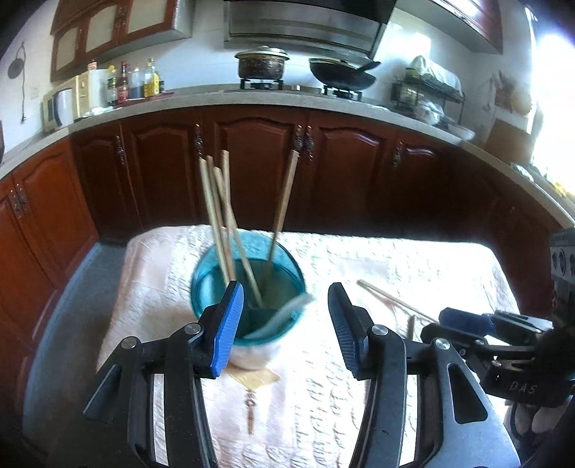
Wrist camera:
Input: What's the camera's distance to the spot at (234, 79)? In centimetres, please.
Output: 106.7
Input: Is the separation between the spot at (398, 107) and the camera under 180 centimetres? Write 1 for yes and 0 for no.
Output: 1
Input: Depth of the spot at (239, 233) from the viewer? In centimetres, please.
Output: 24.9
